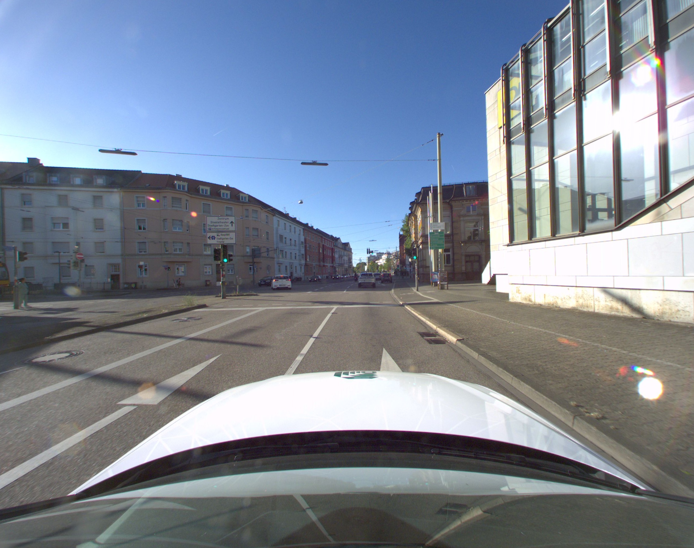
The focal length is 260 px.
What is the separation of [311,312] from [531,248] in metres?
8.65

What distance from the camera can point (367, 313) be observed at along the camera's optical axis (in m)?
9.72

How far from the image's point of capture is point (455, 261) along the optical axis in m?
31.8

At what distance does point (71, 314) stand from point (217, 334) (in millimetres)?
10150

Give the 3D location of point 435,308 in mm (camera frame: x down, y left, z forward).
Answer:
(1379, -3206, 9942)

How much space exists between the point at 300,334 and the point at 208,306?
795cm

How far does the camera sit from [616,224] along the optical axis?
7.05 meters

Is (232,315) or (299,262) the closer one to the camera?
(232,315)

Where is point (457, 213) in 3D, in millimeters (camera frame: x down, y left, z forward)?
(-7161, -12995, 31905)

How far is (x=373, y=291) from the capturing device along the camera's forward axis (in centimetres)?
2035

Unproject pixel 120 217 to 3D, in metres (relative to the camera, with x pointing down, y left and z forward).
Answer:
(-7.99, 33.91, 38.04)

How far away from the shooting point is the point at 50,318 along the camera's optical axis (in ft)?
34.2

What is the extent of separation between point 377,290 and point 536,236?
13270mm

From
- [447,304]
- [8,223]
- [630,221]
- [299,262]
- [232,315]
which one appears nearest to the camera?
[630,221]

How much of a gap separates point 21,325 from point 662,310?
18.8m

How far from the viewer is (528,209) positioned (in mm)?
9715

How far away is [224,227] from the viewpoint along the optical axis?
52.3 ft

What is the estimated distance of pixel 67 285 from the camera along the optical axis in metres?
31.1

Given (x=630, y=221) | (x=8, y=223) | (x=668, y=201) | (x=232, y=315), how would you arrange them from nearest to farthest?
(x=668, y=201), (x=630, y=221), (x=232, y=315), (x=8, y=223)

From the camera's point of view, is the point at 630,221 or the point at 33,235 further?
the point at 33,235

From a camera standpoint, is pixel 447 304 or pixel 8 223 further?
pixel 8 223

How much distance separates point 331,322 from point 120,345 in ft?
16.5

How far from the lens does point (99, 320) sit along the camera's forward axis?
8.48 meters
